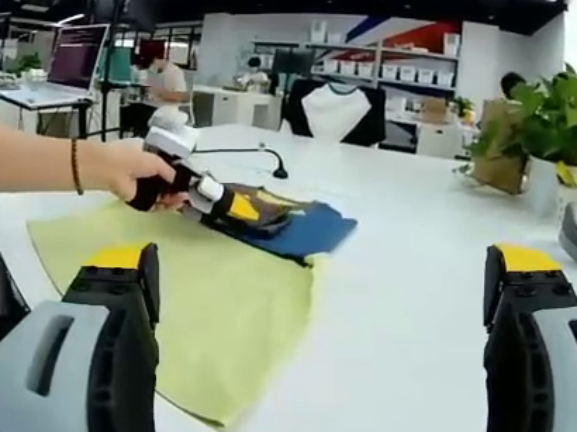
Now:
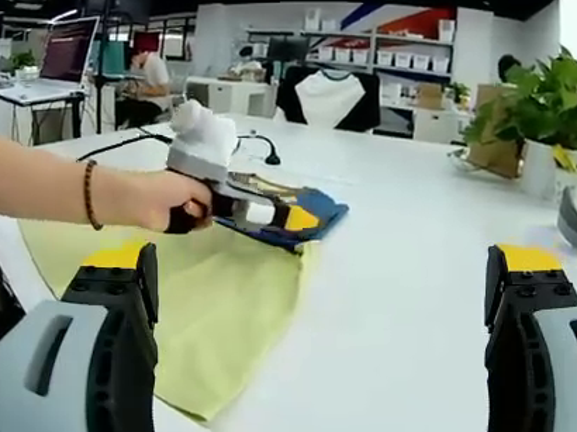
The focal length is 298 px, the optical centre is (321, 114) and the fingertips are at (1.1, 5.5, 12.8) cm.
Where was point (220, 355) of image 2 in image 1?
[235, 362]
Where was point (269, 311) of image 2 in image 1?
[281, 321]
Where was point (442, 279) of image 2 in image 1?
[447, 292]
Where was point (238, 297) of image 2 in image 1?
[249, 307]
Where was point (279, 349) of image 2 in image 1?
[292, 358]
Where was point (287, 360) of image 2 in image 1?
[300, 368]
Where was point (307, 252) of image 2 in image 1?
[317, 265]
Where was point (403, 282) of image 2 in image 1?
[410, 294]
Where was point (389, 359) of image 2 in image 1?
[397, 367]
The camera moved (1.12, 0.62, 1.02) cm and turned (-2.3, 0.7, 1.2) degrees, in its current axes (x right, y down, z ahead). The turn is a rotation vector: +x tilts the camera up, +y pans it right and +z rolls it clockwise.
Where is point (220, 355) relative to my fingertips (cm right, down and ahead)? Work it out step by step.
Match in image 1: (235, 362)
Lens distortion: too large to triangulate
Estimated depth ~ 16.4 cm
Right of the camera ~ -7.8 cm
Down from the camera ~ 18.7 cm
From the fingertips = (right, down, depth) - fingertips = (-7.8, 18.7, 16.4) - (1.1, 5.5, 12.8) = (-8.9, 13.2, 3.6) cm
Between the fingers? no
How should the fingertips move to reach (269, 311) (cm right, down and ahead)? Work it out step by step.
Match in image 1: (281, 321)
Lens distortion: too large to triangulate
Estimated depth ~ 22.7 cm
Right of the camera ~ -4.7 cm
Down from the camera ~ 18.2 cm
From the fingertips = (right, down, depth) - fingertips = (-4.7, 18.2, 22.7) - (1.1, 5.5, 12.8) = (-5.8, 12.7, 9.9) cm
Between the fingers? no
